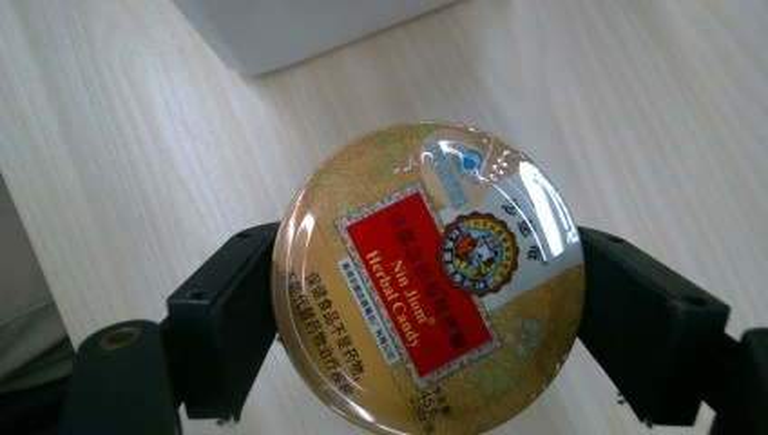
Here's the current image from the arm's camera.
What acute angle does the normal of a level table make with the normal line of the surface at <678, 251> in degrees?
0

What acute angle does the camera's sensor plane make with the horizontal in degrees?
6

